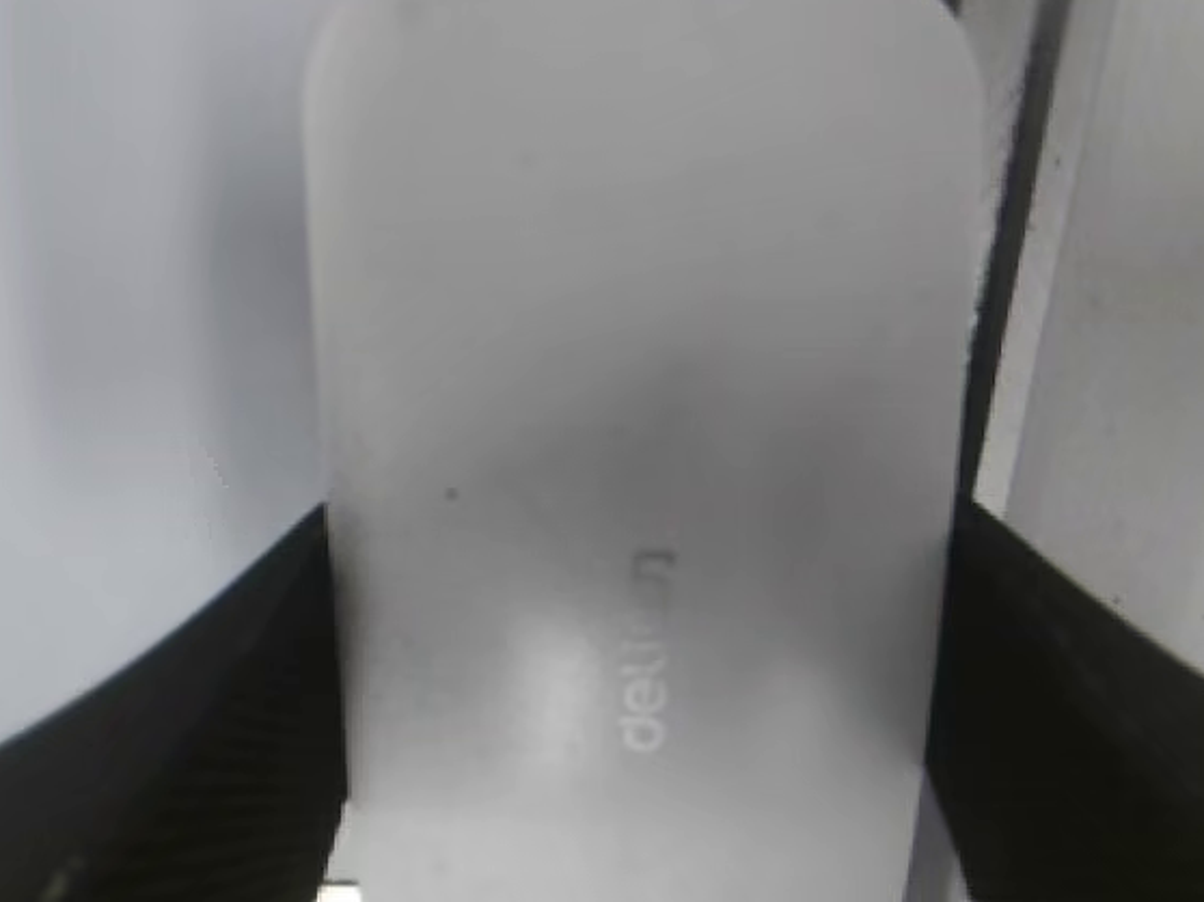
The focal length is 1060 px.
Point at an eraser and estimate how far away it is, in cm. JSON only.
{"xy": [635, 298], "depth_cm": 9.7}
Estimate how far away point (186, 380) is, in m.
0.129
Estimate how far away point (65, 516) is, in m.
0.133
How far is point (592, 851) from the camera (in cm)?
10.8
